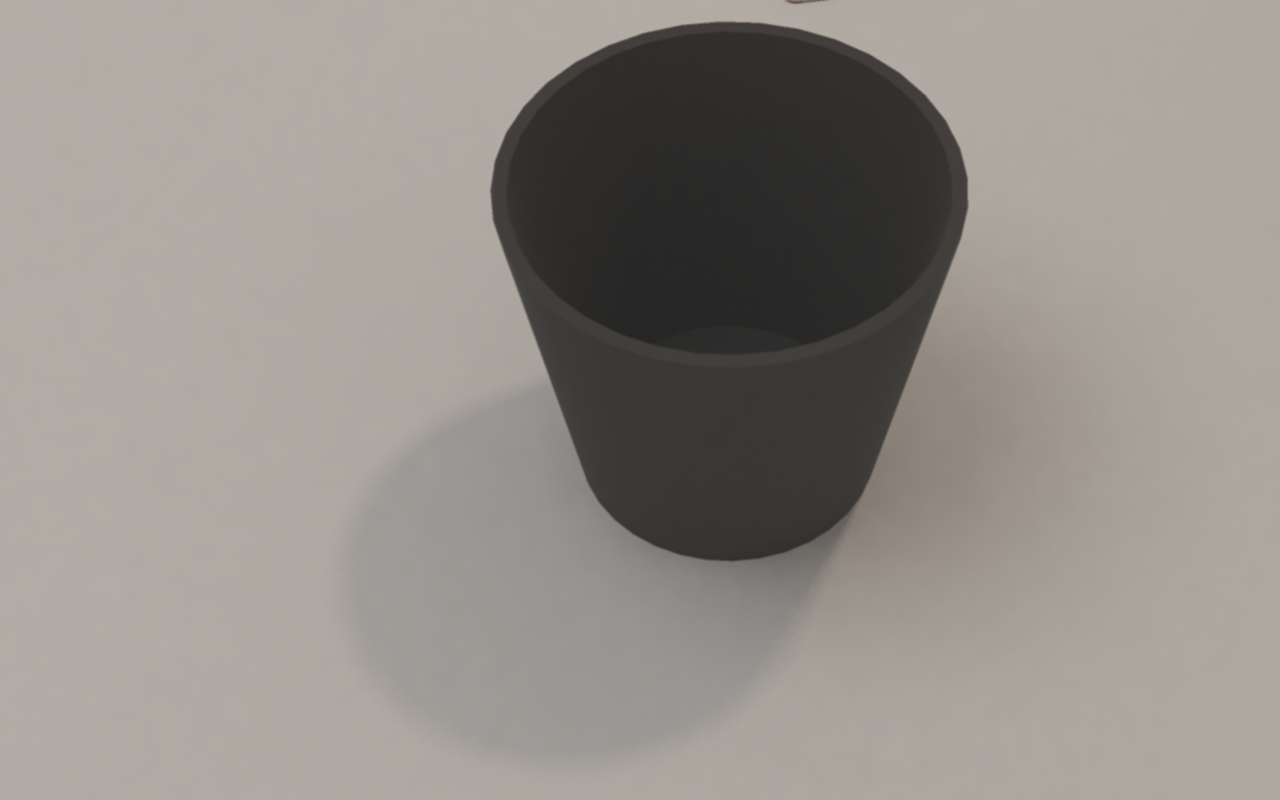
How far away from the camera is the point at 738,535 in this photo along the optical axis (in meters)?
0.51

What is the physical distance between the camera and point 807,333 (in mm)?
551

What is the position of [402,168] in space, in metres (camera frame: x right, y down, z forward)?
(-0.056, -0.054, 0.596)

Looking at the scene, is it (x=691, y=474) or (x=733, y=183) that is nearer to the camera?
(x=691, y=474)

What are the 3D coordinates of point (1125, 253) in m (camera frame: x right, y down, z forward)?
(0.109, -0.033, 0.574)

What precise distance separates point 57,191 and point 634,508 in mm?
171

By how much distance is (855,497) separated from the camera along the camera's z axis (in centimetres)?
52.6

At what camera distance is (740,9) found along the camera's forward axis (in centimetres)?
62.8

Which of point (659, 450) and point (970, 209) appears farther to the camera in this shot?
point (970, 209)

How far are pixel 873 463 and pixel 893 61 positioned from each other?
0.437ft

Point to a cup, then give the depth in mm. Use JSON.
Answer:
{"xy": [730, 254], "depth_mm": 545}

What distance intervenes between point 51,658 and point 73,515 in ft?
0.12

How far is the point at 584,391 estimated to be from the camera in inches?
19.02

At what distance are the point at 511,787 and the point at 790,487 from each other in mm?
79

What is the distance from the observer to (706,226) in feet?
1.77

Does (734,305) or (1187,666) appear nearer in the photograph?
(1187,666)

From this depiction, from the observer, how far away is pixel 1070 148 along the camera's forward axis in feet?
1.95

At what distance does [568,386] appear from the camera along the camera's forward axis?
0.49 meters
